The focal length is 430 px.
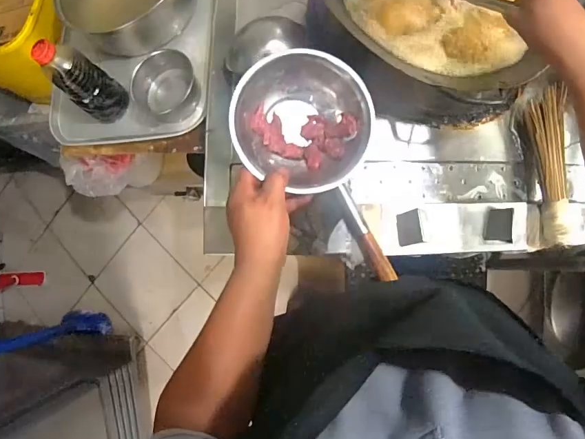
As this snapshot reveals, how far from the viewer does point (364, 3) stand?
1.910 feet

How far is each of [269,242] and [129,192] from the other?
3.717 feet

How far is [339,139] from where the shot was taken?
53.5 centimetres

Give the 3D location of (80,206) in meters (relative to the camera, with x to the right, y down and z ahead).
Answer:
(-0.762, -0.040, 1.387)

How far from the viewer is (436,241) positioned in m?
0.648

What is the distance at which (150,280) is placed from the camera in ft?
4.656

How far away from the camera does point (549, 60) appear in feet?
1.153

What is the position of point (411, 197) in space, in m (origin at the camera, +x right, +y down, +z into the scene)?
(0.198, -0.036, 0.687)

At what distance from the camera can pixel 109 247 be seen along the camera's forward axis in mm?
1386

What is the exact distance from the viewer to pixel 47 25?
0.785 meters

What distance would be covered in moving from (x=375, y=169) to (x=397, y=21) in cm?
25.0

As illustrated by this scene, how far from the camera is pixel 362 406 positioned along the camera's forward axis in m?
0.258

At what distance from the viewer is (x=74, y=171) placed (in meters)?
0.856

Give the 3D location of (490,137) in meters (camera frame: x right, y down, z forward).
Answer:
(0.355, -0.148, 0.695)
